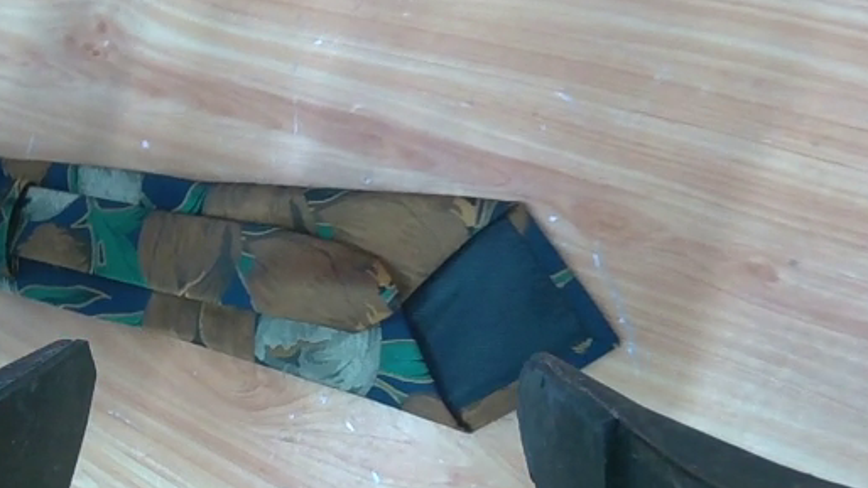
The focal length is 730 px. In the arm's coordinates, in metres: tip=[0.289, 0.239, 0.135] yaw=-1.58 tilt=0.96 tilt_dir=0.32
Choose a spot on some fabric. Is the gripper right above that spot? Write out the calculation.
Fabric: pixel (284, 276)
Where the gripper would land: (450, 326)
Gap right in the image ≈ -0.059 m
Gap up in the image ≈ 0.017 m
Image right, in the arm's axes = (cos(yaw), sin(yaw)) = (cos(-1.58), sin(-1.58)) = (-0.009, -1.000)
Image up, in the arm's axes = (-sin(yaw), cos(yaw)) = (1.000, -0.009)
Move = gap right × image right + gap up × image up = -0.059 × (-0.009, -1.000) + 0.017 × (1.000, -0.009) = (0.018, 0.059) m
Target = tip + move = (0.289, 0.239) + (0.018, 0.059) = (0.307, 0.298) m
Length of the move = √(0.018² + 0.059²) = 0.062 m
Lined up (within 0.02 m)? 0.062 ≥ 0.02, so no
